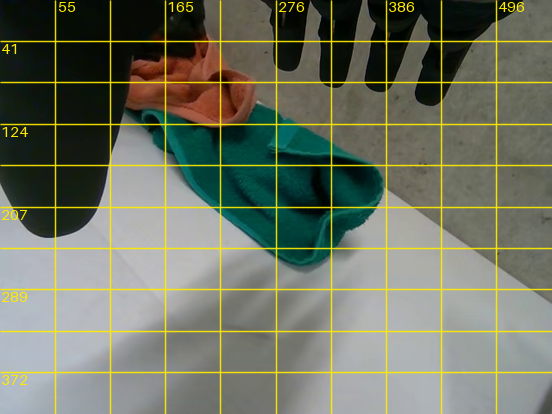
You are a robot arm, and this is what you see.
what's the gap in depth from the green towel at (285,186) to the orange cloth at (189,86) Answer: about 11.7 cm
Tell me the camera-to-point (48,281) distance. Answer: about 19.6 cm
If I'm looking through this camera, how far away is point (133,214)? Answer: about 27.0 cm
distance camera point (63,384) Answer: about 15.9 cm
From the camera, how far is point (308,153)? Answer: about 34.0 cm
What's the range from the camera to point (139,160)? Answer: about 33.6 cm
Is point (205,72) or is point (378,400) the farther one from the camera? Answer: point (205,72)
